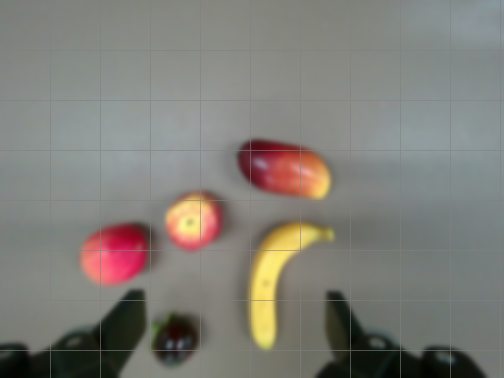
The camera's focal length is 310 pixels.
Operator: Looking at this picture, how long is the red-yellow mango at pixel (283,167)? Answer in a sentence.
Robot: In real life, the red-yellow mango at pixel (283,167) is about 0.118 m long.
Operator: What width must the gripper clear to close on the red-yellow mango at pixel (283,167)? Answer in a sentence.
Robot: The red-yellow mango at pixel (283,167) is approximately 0.061 m in width.
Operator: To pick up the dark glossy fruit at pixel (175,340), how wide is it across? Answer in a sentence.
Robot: The real-world width of the dark glossy fruit at pixel (175,340) is close to 0.055 m.
